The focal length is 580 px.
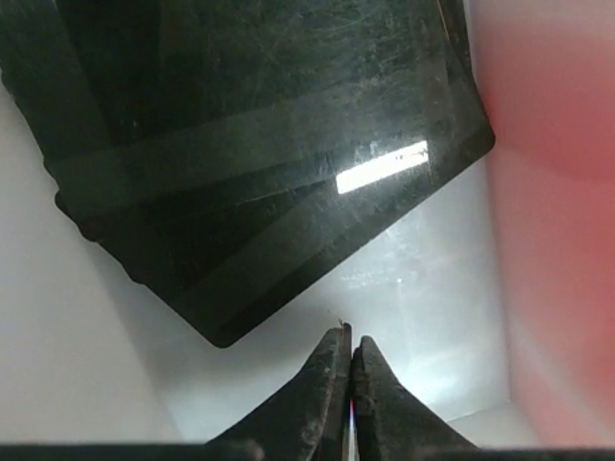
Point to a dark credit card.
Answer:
[230,128]

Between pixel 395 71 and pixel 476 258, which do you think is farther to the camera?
pixel 476 258

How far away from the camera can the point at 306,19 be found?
12.4cm

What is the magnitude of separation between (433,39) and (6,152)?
95mm

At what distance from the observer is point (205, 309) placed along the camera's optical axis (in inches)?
5.64

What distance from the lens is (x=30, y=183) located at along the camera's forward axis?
0.428ft

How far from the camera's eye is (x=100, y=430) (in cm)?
15.2

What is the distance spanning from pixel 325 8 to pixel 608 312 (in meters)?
0.08

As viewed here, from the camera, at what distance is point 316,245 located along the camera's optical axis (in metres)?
0.14

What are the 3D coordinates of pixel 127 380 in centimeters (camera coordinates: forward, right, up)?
(15.0, -4.6, -3.8)

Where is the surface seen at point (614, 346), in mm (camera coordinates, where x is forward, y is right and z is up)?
(109, 61, -23)

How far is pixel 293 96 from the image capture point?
128 mm

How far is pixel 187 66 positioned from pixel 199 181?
0.080 feet

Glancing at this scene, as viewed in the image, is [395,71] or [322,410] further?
[395,71]

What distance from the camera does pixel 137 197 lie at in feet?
0.43

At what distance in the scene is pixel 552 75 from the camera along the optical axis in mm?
106

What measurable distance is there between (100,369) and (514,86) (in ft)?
0.39
